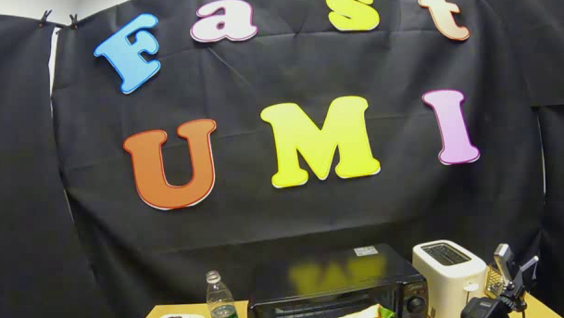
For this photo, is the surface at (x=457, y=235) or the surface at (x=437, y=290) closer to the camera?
the surface at (x=437, y=290)

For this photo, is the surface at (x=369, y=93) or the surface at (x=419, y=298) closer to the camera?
the surface at (x=419, y=298)

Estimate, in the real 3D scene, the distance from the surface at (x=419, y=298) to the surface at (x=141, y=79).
41.1 in

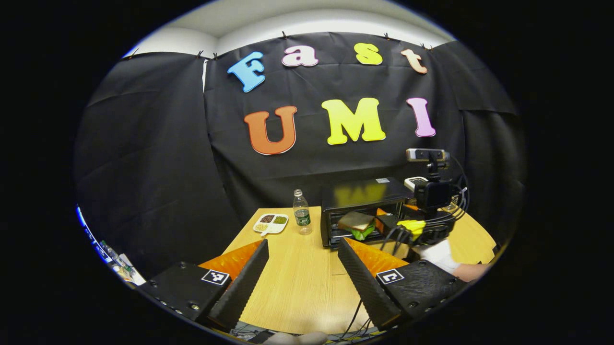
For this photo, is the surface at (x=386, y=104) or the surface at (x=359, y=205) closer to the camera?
the surface at (x=359, y=205)

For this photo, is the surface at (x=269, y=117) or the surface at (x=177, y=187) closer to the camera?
the surface at (x=177, y=187)

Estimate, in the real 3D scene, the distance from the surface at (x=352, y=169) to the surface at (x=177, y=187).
36.8 in

